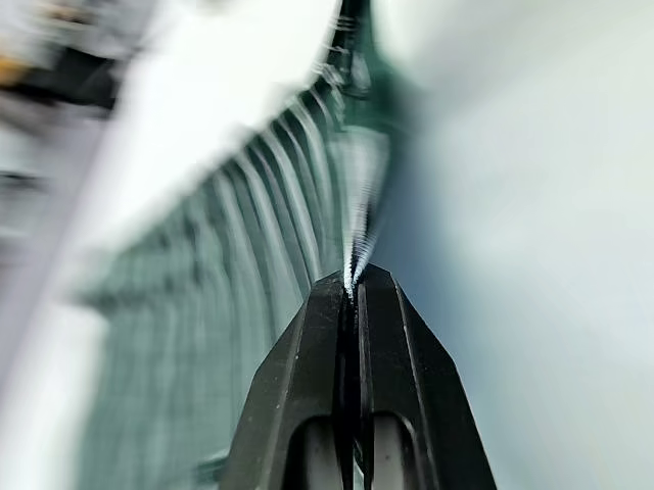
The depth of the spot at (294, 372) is 5.9 cm.
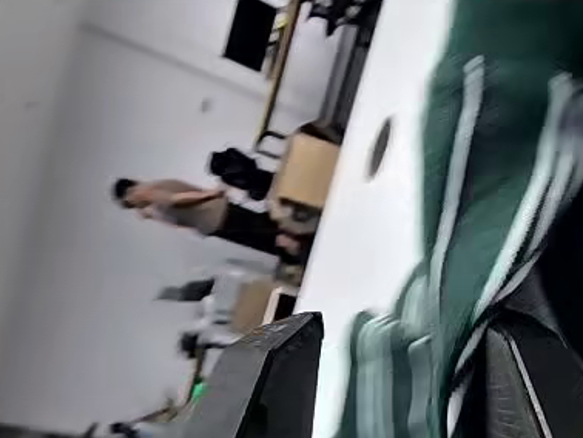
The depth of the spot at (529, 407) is 5.7 cm.
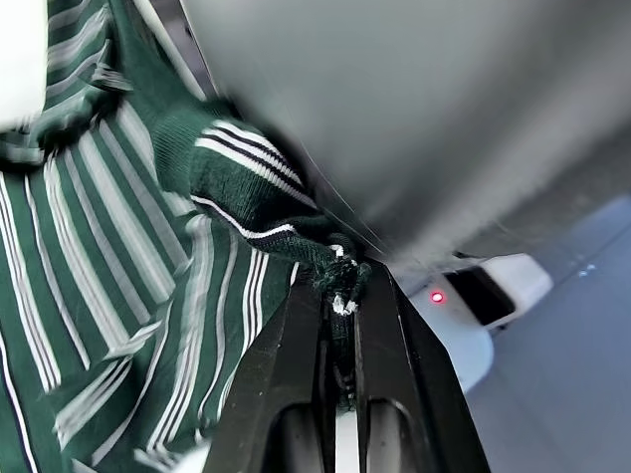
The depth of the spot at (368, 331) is 6.3 cm.
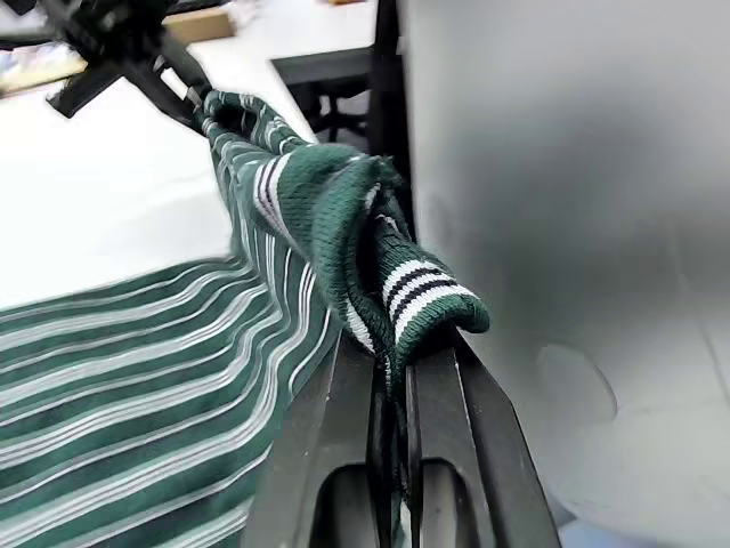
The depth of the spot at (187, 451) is 18.6 cm.
